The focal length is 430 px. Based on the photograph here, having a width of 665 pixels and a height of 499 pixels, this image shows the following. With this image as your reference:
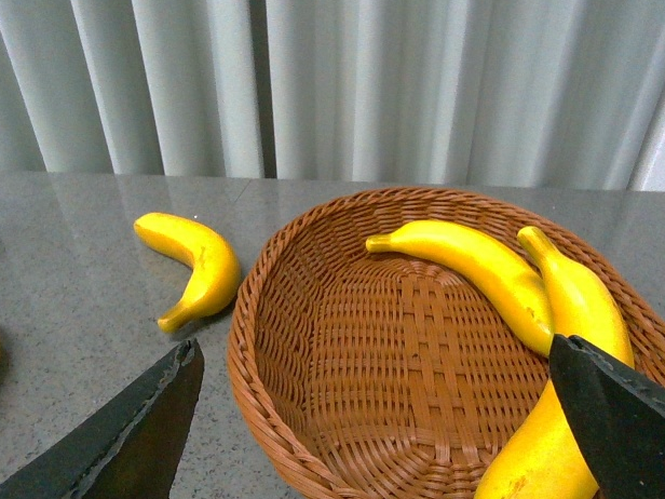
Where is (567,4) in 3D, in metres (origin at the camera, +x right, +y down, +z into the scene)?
(0.281, -0.293, 0.514)

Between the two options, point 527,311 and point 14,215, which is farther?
point 14,215

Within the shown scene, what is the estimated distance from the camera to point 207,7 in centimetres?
55.5

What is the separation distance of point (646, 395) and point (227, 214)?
0.49m

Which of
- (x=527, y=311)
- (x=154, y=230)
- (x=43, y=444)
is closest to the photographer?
(x=43, y=444)

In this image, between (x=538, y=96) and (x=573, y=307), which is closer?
(x=573, y=307)

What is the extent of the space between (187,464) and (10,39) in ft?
2.00

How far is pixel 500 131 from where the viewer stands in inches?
24.20

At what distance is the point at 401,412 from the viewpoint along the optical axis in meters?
0.26

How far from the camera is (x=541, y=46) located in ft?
1.80

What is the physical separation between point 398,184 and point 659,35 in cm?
36.3

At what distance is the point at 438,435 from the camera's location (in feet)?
0.82

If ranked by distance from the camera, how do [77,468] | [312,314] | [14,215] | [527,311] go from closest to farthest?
1. [77,468]
2. [527,311]
3. [312,314]
4. [14,215]

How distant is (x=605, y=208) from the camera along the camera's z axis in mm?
554

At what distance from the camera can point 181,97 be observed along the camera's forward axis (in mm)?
608

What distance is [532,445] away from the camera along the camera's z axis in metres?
0.20

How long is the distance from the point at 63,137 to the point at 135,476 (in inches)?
27.72

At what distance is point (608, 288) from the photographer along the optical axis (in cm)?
28.5

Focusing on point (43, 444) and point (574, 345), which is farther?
point (43, 444)

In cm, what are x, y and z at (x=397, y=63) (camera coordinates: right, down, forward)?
(8.8, -25.0, 57.8)

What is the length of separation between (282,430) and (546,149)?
573 mm

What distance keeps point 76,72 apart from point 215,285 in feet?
1.53

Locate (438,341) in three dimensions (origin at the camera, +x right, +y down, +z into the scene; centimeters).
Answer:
(7.8, 6.8, 31.7)
